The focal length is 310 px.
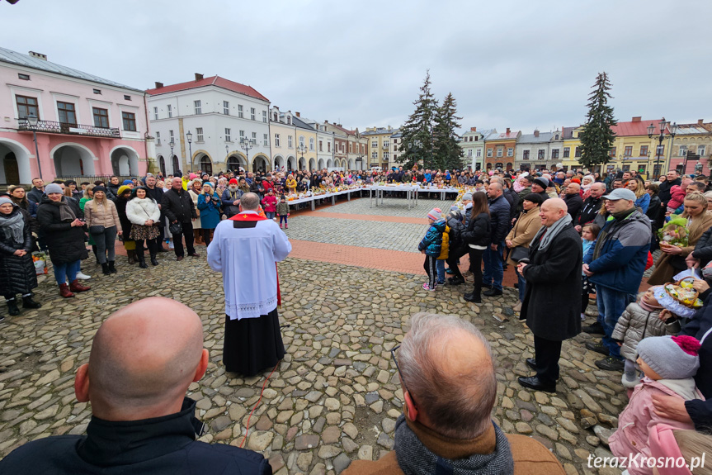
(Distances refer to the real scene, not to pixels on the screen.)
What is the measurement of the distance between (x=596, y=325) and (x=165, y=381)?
5207 millimetres

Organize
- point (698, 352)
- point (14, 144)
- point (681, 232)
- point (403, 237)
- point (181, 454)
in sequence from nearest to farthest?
point (181, 454) → point (698, 352) → point (681, 232) → point (403, 237) → point (14, 144)

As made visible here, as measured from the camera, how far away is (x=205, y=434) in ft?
8.98

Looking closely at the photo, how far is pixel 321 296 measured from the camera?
216 inches

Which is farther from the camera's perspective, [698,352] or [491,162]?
[491,162]

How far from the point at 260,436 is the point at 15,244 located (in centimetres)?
498

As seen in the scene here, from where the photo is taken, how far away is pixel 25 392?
323 cm

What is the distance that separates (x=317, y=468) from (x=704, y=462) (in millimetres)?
2256

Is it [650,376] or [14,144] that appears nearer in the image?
[650,376]

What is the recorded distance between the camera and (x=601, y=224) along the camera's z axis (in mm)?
4871

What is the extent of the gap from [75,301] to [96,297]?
0.93 feet

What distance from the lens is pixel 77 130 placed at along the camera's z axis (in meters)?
25.0

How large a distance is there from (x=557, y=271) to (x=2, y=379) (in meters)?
5.94

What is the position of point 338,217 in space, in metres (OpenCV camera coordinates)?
(-0.76, -0.86, 13.57)

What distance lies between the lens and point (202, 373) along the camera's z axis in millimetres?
1217

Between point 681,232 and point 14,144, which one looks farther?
point 14,144

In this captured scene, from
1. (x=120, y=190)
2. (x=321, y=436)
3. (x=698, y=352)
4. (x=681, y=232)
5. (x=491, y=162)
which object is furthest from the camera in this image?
(x=491, y=162)

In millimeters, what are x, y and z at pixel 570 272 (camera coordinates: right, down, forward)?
(2010, 325, 2914)

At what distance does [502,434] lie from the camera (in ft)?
3.60

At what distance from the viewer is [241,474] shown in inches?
40.5

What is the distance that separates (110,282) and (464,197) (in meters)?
7.35

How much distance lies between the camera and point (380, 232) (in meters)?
10.6

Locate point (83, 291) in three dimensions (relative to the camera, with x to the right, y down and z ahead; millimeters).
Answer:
(-4999, 985, 5711)
